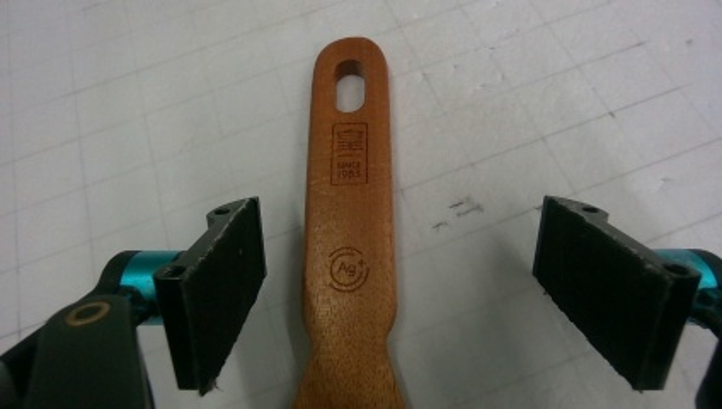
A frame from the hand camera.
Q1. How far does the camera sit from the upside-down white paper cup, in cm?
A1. Upside-down white paper cup not visible

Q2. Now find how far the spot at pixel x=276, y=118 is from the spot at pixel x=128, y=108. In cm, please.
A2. About 5.5 centimeters

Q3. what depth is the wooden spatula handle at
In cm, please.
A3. About 9.9 centimeters

